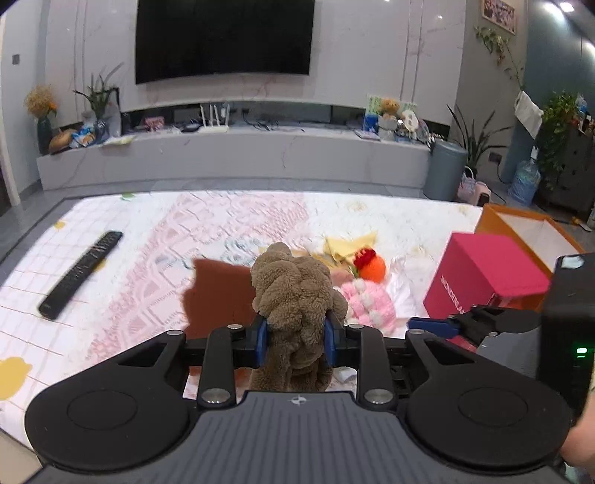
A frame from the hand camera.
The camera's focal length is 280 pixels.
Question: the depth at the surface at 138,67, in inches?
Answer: 51.6 in

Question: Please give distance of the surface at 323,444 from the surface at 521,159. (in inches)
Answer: 116.2 in

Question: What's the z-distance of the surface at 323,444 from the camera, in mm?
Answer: 47 mm

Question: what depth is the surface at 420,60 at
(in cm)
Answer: 149.7 cm

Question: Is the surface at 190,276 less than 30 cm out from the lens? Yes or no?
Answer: No

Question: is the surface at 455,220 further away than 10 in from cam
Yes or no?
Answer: Yes

